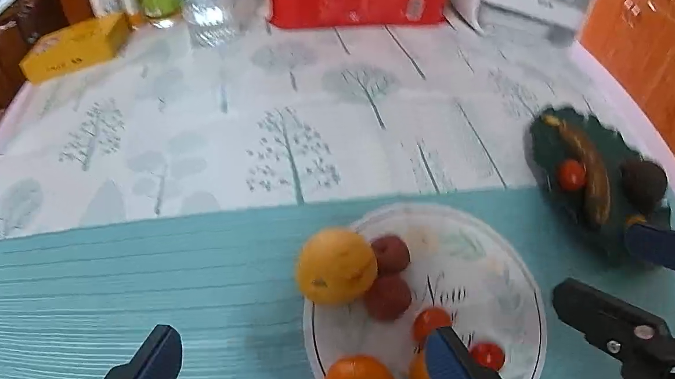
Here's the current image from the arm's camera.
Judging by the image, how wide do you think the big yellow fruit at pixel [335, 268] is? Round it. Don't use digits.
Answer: Five centimetres
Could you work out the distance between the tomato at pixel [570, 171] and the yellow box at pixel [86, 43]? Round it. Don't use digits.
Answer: Sixty-seven centimetres
